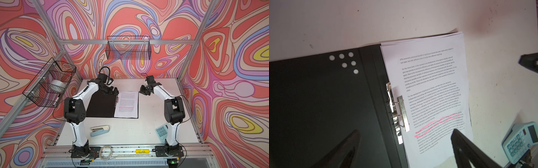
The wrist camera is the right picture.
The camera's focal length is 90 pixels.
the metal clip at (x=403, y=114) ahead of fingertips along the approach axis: 0.083 m
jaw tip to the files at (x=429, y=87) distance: 0.155 m
